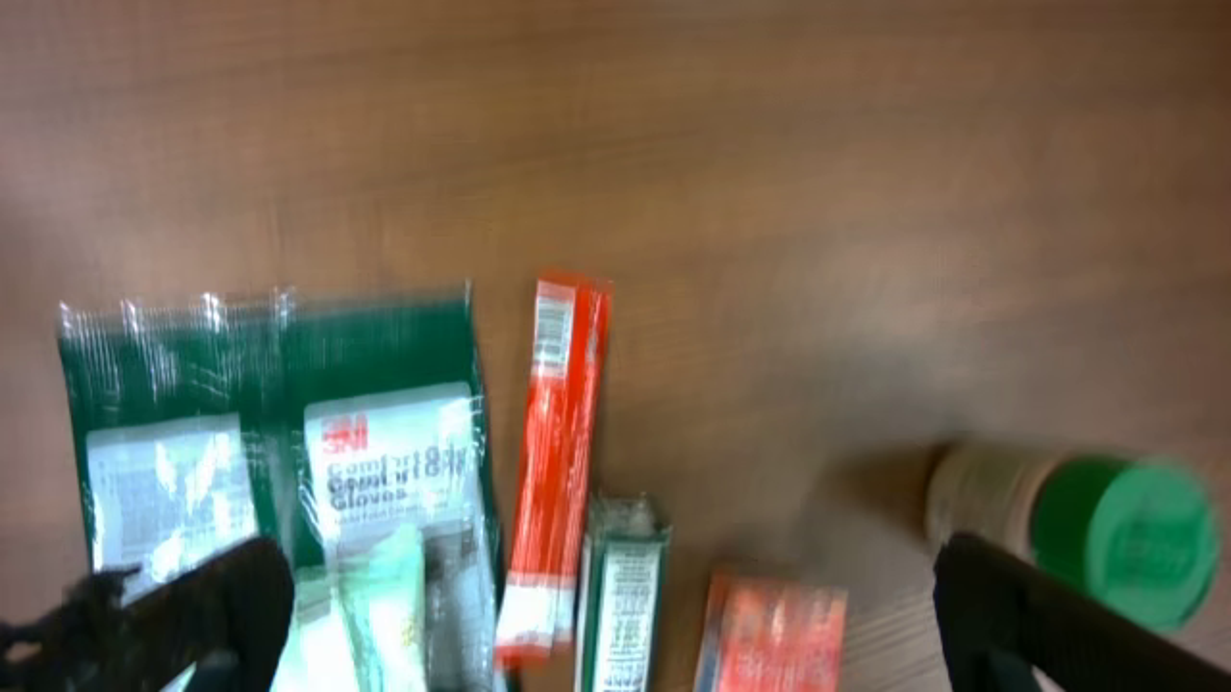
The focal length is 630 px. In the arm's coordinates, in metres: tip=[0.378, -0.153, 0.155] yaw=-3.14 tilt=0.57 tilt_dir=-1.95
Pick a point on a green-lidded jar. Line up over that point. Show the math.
Green-lidded jar: at (1122, 518)
Going straight down, the gripper lands at: (519, 457)
Offset right in the picture ≈ 0.217 m
Offset up in the picture ≈ -0.018 m
Picture right, in the arm's axes = (cos(yaw), sin(yaw)) = (cos(-3.14), sin(-3.14)) = (-1.000, -0.002)
Picture up, in the arm's axes = (-sin(yaw), cos(yaw)) = (0.002, -1.000)
Move = offset right * picture right + offset up * picture up = 0.217 * (-1.000, -0.002) + (-0.018) * (0.002, -1.000) = (-0.217, 0.018) m
Goal = tip + move = (0.378, -0.153) + (-0.217, 0.018) = (0.161, -0.135) m
Length of the move = sqrt((-0.217)^2 + 0.018^2) = 0.218 m
Lined up before moving (within 0.02 m)? 0.218 >= 0.02, so no
